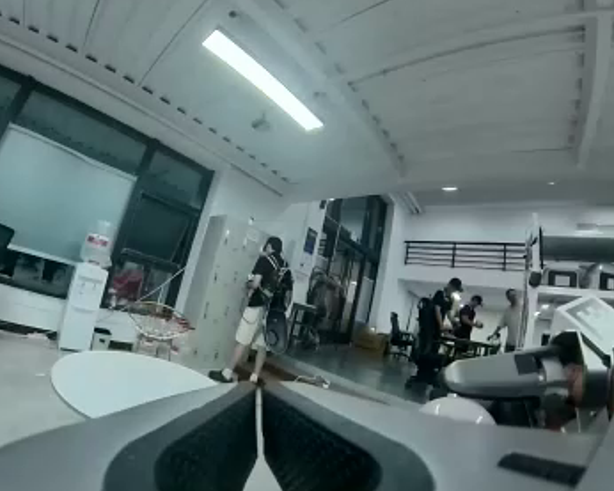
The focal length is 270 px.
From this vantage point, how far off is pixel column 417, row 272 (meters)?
7.17 meters
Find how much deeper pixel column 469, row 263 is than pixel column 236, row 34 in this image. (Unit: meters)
4.72 meters
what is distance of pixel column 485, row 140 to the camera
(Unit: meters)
2.46 meters
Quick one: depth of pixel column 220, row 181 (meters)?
3.40 meters
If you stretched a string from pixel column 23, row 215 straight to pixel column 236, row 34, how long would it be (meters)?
2.71 meters
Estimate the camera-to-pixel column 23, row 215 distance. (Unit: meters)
1.82 meters
